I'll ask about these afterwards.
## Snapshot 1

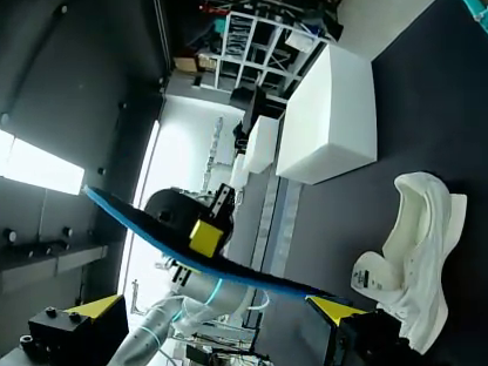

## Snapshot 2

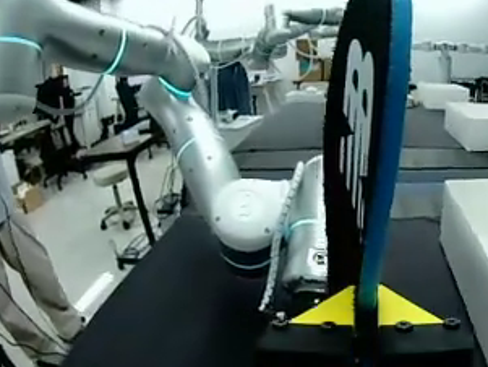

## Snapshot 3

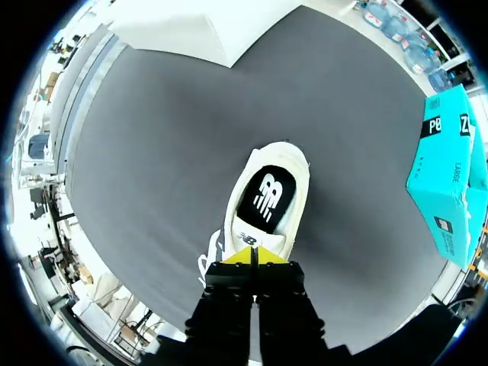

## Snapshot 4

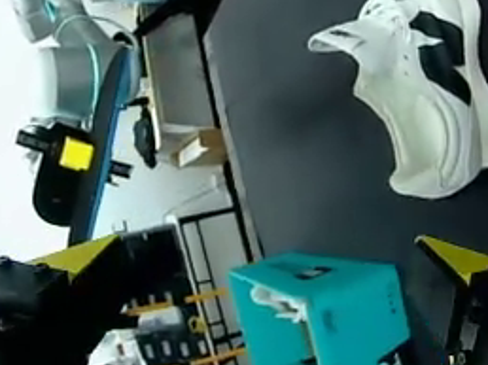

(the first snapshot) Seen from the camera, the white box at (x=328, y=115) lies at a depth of fifty-two centimetres.
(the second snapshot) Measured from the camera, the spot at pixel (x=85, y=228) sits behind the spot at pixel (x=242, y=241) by two hundred thirty-nine centimetres.
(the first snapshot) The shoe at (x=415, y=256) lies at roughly twenty-four centimetres from the camera.
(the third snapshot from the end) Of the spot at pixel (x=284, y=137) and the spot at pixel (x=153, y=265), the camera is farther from the spot at pixel (x=284, y=137).
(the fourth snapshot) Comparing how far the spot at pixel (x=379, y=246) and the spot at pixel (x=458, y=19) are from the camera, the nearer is the spot at pixel (x=458, y=19).
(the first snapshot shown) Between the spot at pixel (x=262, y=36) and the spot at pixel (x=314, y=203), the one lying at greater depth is the spot at pixel (x=262, y=36).
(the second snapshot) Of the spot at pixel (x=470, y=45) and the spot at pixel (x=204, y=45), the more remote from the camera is the spot at pixel (x=470, y=45).
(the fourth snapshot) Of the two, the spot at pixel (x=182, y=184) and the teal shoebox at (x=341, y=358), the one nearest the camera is the teal shoebox at (x=341, y=358).
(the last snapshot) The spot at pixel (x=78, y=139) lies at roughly thirty-four centimetres from the camera.
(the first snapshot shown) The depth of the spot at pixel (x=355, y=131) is fifty-two centimetres.
